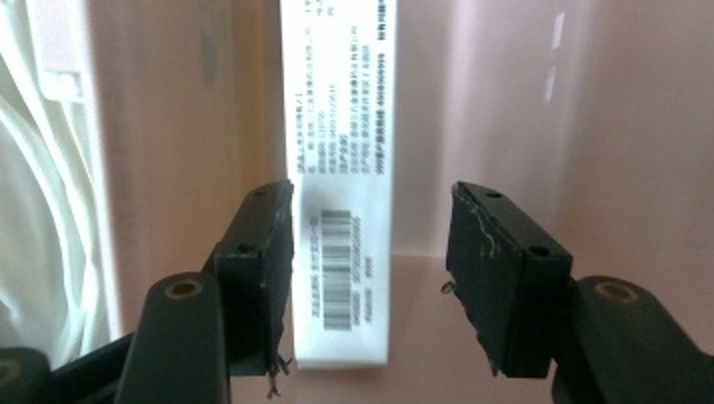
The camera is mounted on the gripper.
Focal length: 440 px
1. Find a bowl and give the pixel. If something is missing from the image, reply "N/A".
N/A
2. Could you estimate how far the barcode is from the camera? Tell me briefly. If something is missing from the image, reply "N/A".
The depth of the barcode is 4.8in.
